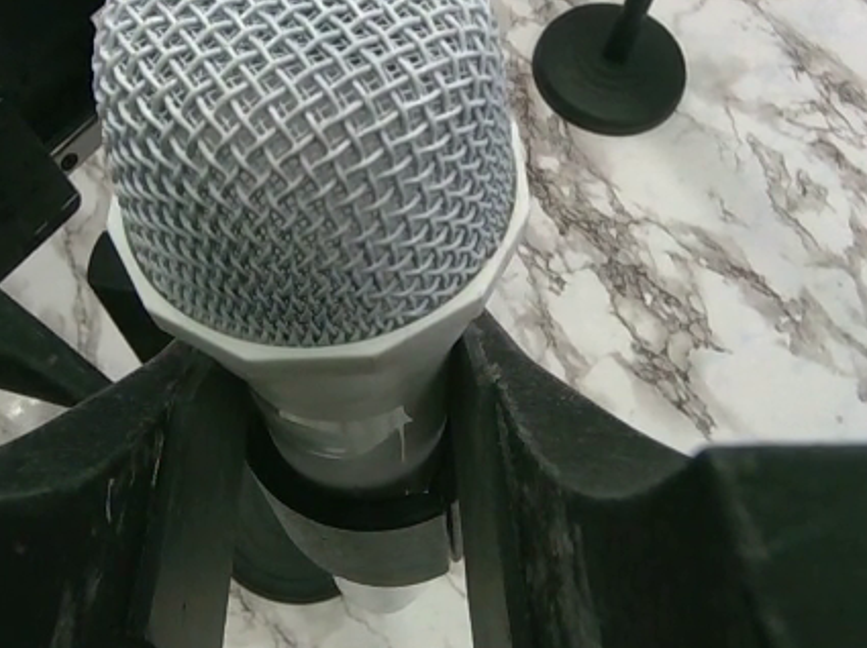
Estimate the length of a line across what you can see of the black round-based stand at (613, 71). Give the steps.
Actual size ≈ 10.6 cm
Edges: (539, 44), (681, 97)
Size in the image = √((681 - 539)² + (97 - 44)²) = 152 px
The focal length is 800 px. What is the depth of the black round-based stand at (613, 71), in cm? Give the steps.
Depth = focal length · actual size / size in the image = 800 · 10.6 / 152 = 55.8 cm
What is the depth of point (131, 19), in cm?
7.7
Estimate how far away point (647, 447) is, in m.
0.079
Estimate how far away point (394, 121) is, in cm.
7.4
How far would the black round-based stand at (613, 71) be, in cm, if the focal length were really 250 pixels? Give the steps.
Depth = focal length · actual size / size in the image = 250 · 10.6 / 152 = 17.4 cm
